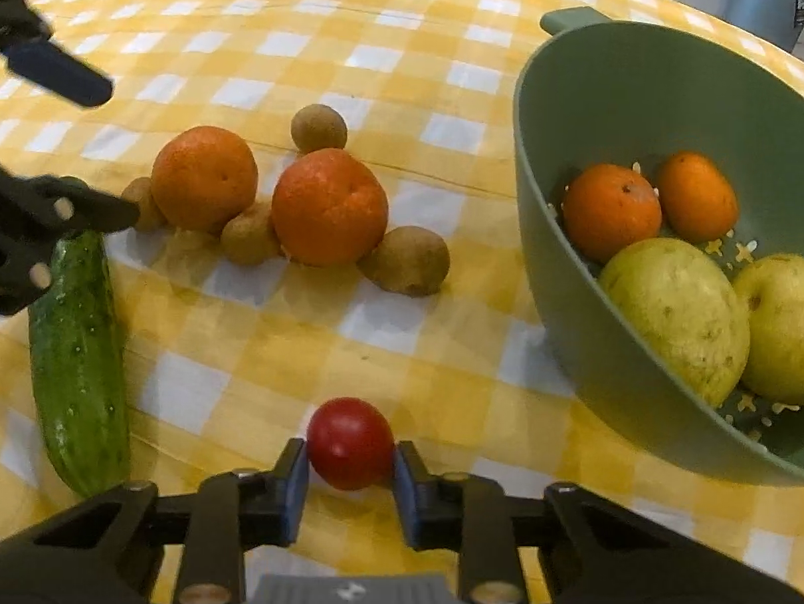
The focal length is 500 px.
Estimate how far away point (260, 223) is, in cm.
19.1
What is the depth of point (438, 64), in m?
0.265
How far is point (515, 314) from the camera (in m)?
0.188
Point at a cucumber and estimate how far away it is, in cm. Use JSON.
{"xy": [77, 338], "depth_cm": 16.1}
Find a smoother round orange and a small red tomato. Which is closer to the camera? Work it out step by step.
Smoother round orange: at (327, 203), depth ≈ 17.5 cm
Small red tomato: at (350, 438), depth ≈ 14.1 cm
Compare the depths: 14.1 < 17.5
Closer: small red tomato
